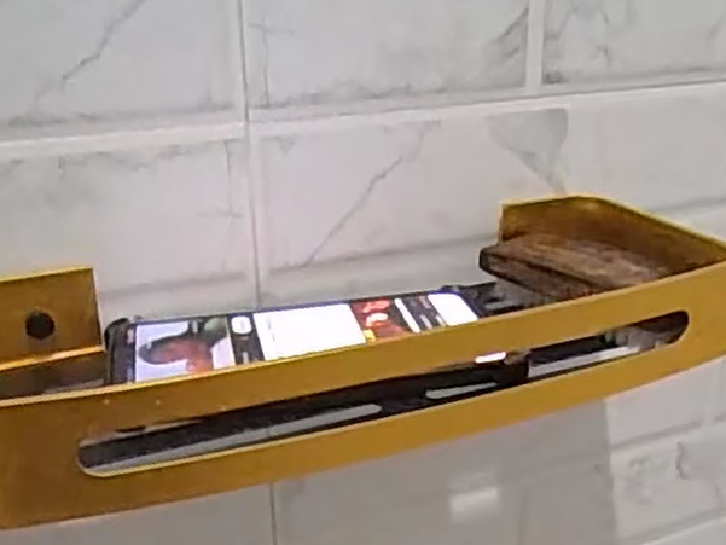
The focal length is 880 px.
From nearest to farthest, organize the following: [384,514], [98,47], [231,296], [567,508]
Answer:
[98,47] < [231,296] < [384,514] < [567,508]

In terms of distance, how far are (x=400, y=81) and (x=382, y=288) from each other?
101 millimetres

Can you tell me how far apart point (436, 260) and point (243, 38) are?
5.78 inches

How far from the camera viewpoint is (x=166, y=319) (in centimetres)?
39.4

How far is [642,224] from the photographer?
0.441m

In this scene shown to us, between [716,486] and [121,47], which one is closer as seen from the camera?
[121,47]

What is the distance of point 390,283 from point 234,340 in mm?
99

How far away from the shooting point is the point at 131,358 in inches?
14.13

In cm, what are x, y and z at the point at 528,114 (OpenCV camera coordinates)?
(8.5, -8.2, 45.5)

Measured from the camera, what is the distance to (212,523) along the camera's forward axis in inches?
17.16

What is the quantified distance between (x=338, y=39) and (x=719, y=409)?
359 mm

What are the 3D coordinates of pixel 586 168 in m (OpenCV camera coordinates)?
(0.121, -0.056, 0.478)

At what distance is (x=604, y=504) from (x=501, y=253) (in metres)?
0.221

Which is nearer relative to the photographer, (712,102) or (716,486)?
(712,102)

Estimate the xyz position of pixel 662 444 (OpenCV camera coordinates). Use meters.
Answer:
(0.193, 0.111, 0.564)

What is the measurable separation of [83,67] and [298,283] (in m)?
0.138

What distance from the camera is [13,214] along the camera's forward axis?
0.362 metres

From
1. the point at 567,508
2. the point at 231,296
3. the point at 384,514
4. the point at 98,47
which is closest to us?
the point at 98,47

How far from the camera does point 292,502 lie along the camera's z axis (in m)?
0.459

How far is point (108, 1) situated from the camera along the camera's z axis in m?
0.354

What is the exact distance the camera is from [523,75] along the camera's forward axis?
442 millimetres

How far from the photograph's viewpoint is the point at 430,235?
1.461ft

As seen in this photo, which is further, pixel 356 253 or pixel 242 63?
pixel 356 253
